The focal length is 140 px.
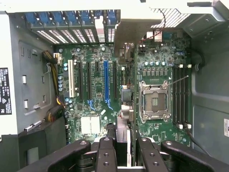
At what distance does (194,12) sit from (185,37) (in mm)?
145

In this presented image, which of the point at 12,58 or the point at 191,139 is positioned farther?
the point at 191,139

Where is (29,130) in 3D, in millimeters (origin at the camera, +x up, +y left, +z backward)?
(-66, 131, -216)

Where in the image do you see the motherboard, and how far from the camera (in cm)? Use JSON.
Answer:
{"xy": [97, 108], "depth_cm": 33.8}

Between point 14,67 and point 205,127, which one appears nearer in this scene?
point 14,67

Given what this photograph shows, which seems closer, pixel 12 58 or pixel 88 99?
pixel 12 58

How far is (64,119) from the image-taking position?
338mm

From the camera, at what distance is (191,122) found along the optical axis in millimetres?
343

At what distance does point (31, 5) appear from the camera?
7.05 inches

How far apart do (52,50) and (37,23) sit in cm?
10.6

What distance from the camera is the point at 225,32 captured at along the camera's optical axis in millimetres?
227

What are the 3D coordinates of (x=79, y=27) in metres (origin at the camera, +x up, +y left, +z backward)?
(0.098, 0.056, -0.228)

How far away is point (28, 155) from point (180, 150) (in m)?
0.21

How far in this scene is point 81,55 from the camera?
0.33m

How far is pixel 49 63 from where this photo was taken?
292mm

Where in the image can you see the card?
[123, 104]

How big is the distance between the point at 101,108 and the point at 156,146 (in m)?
0.24

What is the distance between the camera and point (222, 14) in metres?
0.20

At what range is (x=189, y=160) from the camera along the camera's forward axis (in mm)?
85
